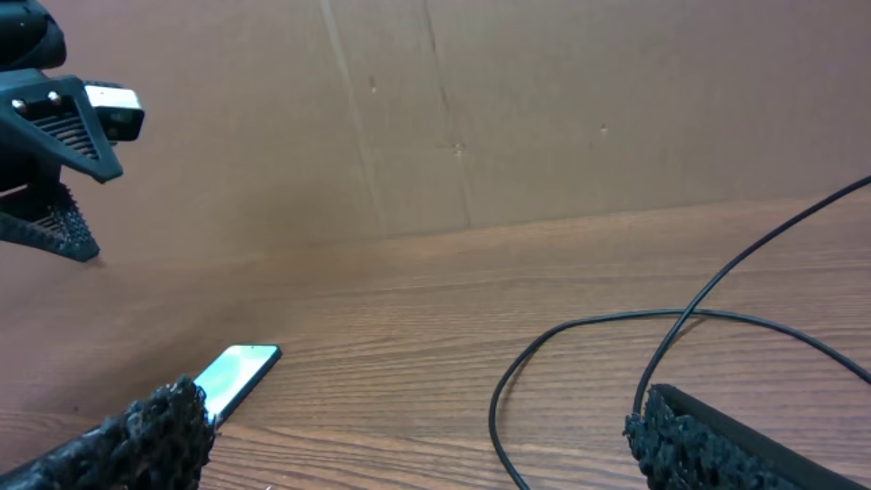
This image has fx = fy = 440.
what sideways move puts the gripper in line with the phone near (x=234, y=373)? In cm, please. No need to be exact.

left by 20

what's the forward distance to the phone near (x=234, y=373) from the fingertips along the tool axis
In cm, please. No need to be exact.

28

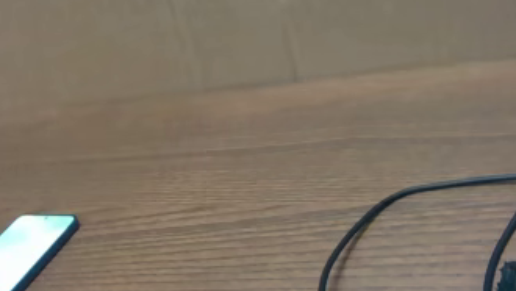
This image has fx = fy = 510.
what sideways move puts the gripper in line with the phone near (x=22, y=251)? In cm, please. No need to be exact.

left by 20

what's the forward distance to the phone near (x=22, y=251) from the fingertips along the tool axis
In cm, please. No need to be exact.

28

